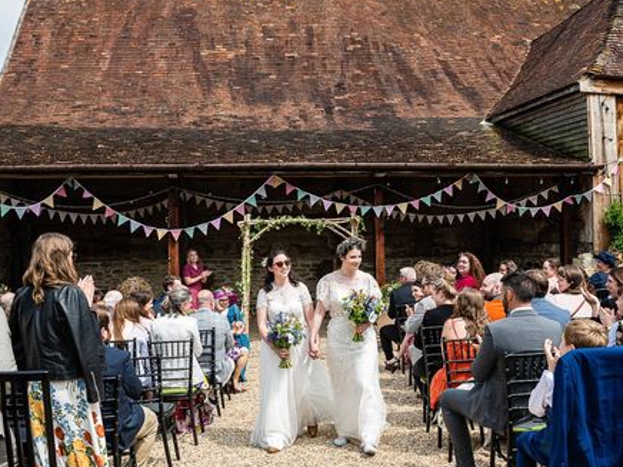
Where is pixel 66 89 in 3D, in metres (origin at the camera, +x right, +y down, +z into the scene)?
(-4.81, -2.84, 15.14)

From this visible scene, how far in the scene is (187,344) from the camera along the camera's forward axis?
635 centimetres

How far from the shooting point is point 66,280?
13.3 feet

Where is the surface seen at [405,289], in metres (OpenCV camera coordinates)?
(1.08, 0.64, 8.87)

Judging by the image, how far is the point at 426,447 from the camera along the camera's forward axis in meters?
6.06

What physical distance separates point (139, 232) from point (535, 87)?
27.4 ft

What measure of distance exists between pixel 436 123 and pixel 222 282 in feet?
17.9

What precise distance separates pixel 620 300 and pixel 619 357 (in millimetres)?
1610

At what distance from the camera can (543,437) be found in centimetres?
396

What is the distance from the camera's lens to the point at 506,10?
61.8 feet

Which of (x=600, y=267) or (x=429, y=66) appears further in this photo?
(x=429, y=66)

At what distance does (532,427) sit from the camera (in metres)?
4.59

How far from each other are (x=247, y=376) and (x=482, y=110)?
27.6ft

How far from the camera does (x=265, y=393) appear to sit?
6224 millimetres

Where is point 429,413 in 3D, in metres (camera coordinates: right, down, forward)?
(1.01, 1.54, 6.63)

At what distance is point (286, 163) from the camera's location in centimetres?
1244

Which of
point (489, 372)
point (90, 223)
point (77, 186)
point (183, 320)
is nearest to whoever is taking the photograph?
point (489, 372)

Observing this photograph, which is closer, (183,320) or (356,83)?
(183,320)

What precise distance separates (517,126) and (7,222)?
1029cm

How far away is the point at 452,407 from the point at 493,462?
0.42 metres

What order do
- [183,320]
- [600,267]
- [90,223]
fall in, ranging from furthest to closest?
[90,223] > [600,267] > [183,320]

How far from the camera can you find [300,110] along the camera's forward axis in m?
15.0
